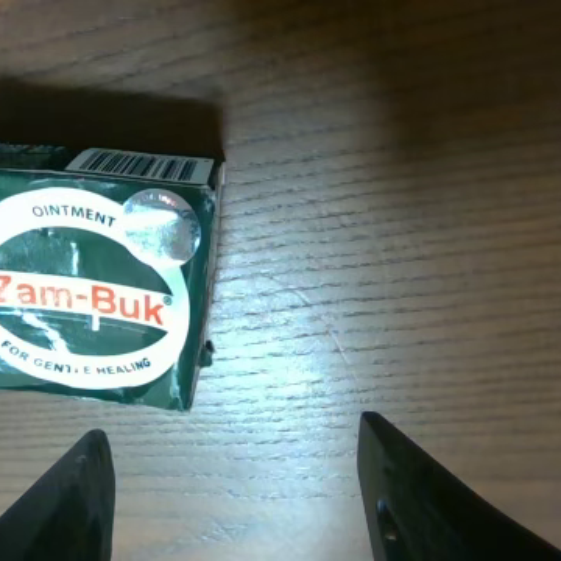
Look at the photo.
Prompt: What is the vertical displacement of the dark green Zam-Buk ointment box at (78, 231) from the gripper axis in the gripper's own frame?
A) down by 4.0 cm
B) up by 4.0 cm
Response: B

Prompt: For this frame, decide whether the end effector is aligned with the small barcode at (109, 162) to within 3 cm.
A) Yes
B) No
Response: B

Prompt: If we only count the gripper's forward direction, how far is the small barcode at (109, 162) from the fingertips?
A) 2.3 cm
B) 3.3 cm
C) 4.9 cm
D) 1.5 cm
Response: B

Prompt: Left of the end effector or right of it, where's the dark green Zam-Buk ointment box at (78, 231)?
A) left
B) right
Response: A

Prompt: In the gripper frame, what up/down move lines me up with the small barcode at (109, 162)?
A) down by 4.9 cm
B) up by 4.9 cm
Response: B

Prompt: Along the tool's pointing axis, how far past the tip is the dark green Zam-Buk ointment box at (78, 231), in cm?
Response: 1.8 cm.

